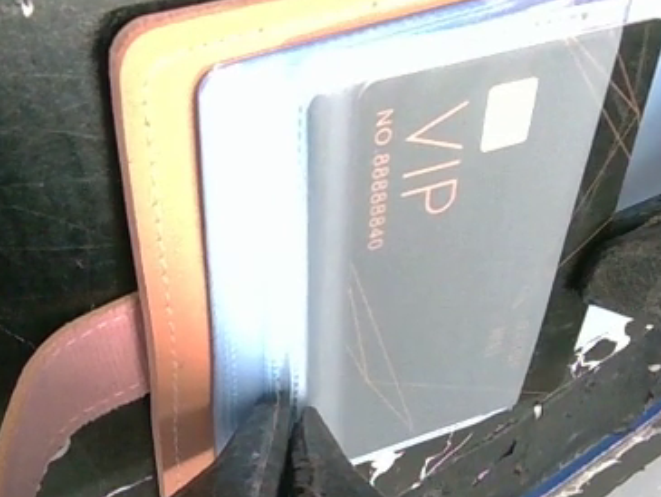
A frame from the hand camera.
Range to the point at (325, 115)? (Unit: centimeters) 11 centimeters.
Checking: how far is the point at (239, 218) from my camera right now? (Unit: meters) 0.11 meters.
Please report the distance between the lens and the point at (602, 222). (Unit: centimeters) 16 centimeters.
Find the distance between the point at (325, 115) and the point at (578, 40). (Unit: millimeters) 46 millimeters.
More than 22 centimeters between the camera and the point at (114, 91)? No.
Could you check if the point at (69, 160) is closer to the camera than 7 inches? Yes.
